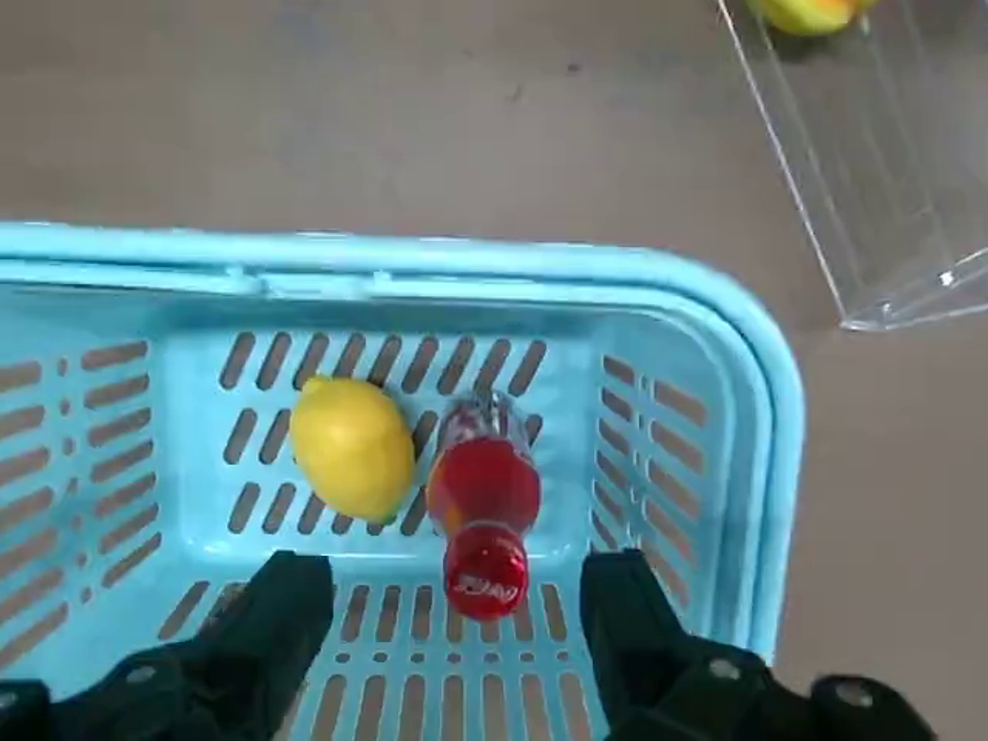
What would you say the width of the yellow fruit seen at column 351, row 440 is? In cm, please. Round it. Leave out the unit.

6

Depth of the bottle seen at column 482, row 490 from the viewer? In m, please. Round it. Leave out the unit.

0.24

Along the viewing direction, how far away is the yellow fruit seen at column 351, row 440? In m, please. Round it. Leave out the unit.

0.31

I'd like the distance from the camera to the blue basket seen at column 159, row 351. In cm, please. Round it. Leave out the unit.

34

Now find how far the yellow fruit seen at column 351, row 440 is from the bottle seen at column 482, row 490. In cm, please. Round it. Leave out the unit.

11

